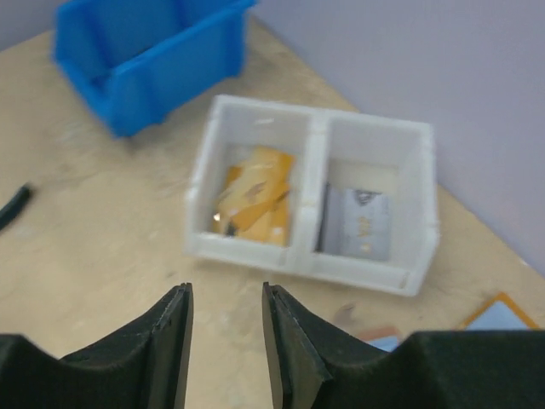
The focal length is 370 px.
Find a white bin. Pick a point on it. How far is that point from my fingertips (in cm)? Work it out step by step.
Where the fingertips would meet: at (227, 300), depth ≈ 14.6 cm
White bin: at (358, 151), depth ≈ 45.0 cm
Ahead = object depth - fingertip depth = 45.0 - 14.6 = 30.4 cm
Right of the fingertips ≈ 15.5 cm
Down from the fingertips ≈ -10.6 cm
Distance = √(ahead² + right² + down²) = √(30.4² + 15.5² + (-10.6)²) = 35.7 cm
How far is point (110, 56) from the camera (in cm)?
54.1
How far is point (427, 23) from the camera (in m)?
0.375
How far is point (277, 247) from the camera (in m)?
0.378
